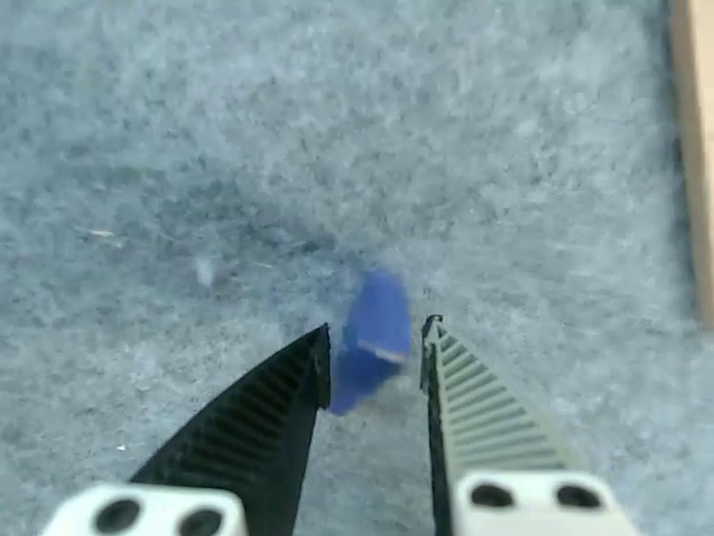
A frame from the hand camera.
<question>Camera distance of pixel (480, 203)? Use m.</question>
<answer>around 0.121 meters</answer>
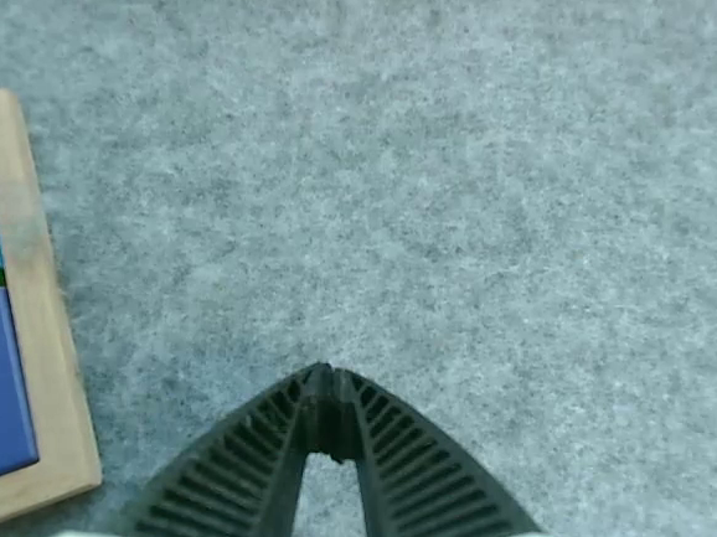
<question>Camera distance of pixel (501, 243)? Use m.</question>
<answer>around 0.169 meters</answer>
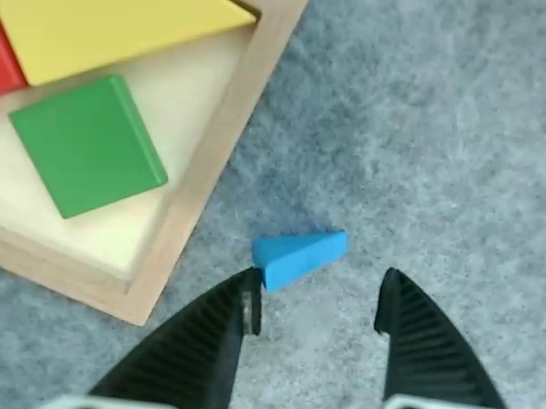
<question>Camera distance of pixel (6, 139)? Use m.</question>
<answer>around 0.134 meters</answer>
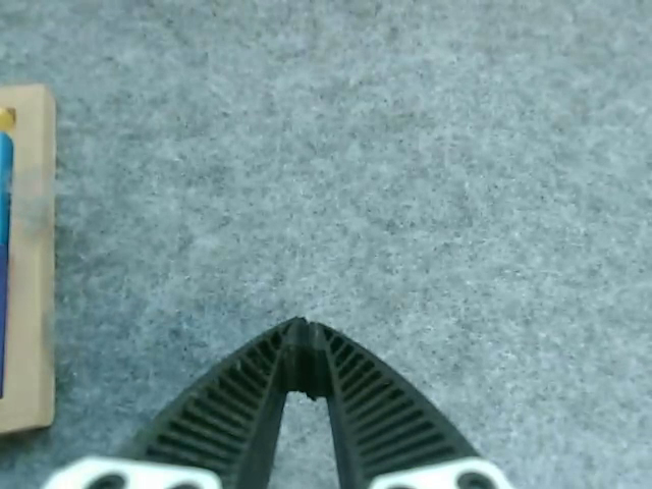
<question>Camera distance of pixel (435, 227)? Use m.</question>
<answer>around 0.168 meters</answer>
